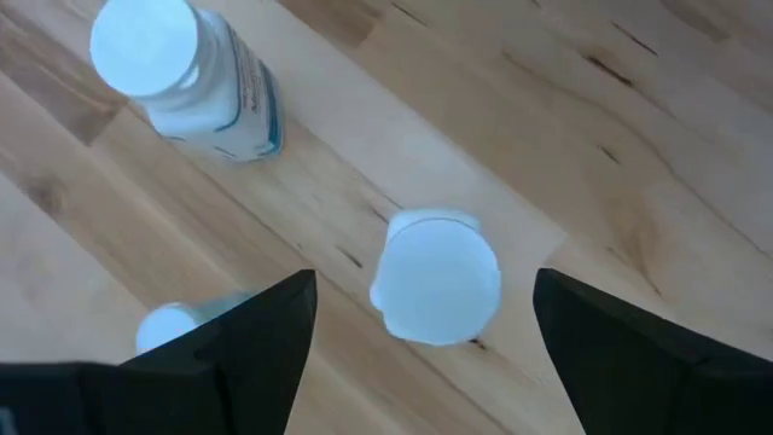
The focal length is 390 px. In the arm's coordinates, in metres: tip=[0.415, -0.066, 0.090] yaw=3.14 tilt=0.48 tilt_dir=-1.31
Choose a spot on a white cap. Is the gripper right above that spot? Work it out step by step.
White cap: pixel (437, 276)
Going straight down, the gripper lands at: (431, 285)
Error right in the picture ≈ 0.002 m
Error up in the picture ≈ 0.002 m
Picture right, in the arm's axes = (cos(yaw), sin(yaw)) = (cos(3.14), sin(3.14)) = (-1.000, 0.002)
Picture up, in the arm's axes = (-sin(yaw), cos(yaw)) = (-0.002, -1.000)
Move = error right * picture right + error up * picture up = 0.002 * (-1.000, 0.002) + 0.002 * (-0.002, -1.000) = (-0.002, -0.002) m
Goal = tip + move = (0.415, -0.066) + (-0.002, -0.002) = (0.413, -0.068) m
Length of the move = sqrt((-0.002)^2 + (-0.002)^2) = 0.003 m
Lined up (within 0.02 m)? 0.003 < 0.02, so yes
